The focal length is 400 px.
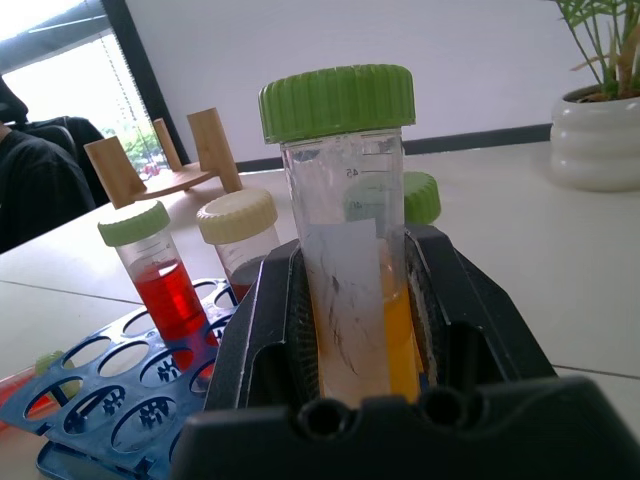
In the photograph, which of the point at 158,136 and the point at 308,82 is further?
the point at 158,136

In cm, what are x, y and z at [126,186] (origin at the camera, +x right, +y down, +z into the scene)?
(-31.0, -8.8, 64.7)

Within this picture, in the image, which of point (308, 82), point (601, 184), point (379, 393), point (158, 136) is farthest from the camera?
point (158, 136)

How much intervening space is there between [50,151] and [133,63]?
1.026ft

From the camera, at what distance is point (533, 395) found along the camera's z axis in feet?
0.19

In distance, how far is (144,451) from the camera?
0.15 meters

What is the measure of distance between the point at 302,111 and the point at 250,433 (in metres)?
0.06

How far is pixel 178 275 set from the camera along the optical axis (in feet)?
0.71

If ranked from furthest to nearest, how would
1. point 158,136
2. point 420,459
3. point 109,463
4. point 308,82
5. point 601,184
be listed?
point 158,136 → point 601,184 → point 109,463 → point 308,82 → point 420,459

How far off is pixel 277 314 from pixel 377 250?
0.092ft

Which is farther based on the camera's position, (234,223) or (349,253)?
(234,223)

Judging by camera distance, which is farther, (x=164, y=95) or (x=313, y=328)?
(x=164, y=95)

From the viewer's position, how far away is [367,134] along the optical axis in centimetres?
8.0

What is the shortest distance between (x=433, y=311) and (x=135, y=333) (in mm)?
214

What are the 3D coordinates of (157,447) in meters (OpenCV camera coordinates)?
(-0.061, 0.081, 0.153)

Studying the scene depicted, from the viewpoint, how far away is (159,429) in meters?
0.16

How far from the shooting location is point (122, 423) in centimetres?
17.0

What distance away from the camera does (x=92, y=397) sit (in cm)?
18.9

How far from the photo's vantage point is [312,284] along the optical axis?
91 millimetres

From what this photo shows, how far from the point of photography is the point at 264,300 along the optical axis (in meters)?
0.08

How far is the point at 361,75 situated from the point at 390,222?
0.03m

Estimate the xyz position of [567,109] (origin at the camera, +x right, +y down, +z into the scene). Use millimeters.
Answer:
(224, -116, 347)
